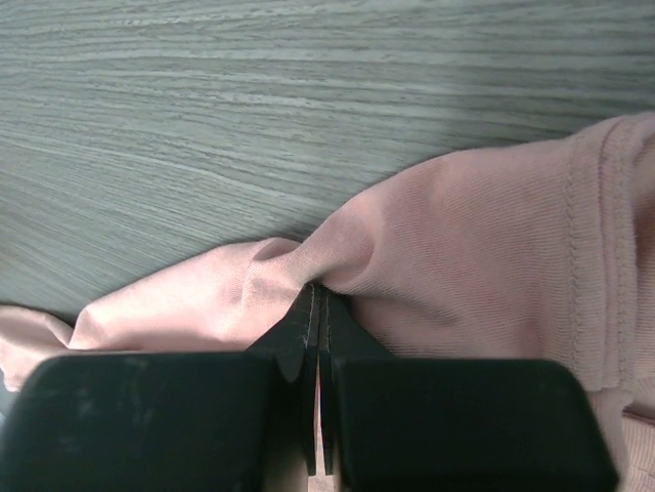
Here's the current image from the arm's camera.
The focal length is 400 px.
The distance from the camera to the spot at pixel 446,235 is 0.11 m.
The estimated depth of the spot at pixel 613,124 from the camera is 0.08 m.
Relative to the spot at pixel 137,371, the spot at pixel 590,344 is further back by 0.06 m.
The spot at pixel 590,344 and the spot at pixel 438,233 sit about 0.05 m from each other.
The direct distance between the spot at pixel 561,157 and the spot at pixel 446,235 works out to 0.03 m.
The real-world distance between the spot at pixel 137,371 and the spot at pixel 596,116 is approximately 0.10 m.
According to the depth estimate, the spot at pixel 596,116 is 0.09 m from the camera.
